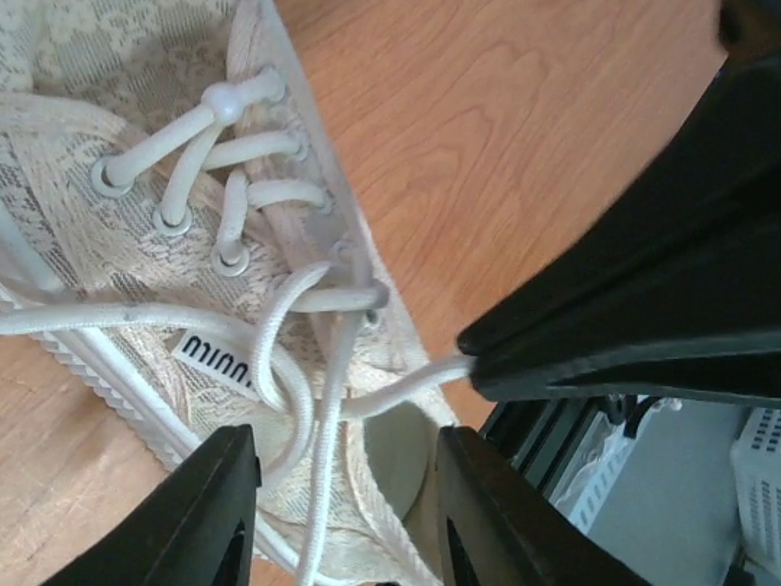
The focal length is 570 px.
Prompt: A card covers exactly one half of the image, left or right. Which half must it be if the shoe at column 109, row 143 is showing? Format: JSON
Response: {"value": "right"}

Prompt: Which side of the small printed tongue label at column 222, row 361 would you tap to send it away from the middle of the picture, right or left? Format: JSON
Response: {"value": "right"}

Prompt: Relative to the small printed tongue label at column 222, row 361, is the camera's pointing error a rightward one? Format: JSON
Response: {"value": "yes"}

